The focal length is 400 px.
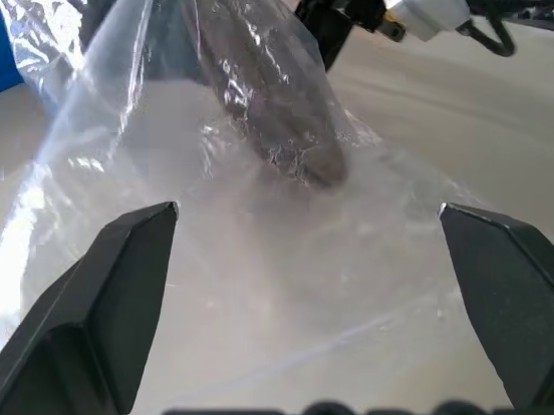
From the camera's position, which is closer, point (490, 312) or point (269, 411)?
point (269, 411)

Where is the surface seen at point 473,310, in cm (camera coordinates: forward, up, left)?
(8.6, -2.3, -4.3)

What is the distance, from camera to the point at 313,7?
0.223 m

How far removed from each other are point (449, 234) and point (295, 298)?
0.090 meters

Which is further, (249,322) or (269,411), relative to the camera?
(249,322)

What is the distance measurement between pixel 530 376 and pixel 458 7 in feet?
0.613

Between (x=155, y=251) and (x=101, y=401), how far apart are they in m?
0.031

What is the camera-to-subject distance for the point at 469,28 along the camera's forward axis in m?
0.209

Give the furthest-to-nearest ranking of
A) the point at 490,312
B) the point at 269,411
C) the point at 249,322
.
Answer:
1. the point at 249,322
2. the point at 490,312
3. the point at 269,411

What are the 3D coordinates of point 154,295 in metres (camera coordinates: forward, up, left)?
(0.084, -0.019, 0.026)

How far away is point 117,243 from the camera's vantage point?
0.073 m

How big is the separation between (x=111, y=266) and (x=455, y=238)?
7.8 cm

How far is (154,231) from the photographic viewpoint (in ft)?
0.284

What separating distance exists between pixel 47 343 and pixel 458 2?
22.0 centimetres

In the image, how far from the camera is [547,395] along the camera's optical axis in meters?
0.065

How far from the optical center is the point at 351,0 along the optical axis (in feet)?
0.698

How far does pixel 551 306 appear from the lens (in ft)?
0.211

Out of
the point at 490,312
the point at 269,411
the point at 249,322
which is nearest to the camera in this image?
the point at 269,411

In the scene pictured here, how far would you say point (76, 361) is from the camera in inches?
2.40

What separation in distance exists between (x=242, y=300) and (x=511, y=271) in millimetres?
118

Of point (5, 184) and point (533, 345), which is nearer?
point (533, 345)

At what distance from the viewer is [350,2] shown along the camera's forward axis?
0.699 feet

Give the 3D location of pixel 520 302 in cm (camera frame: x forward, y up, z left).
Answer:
(7.1, -1.7, -4.4)
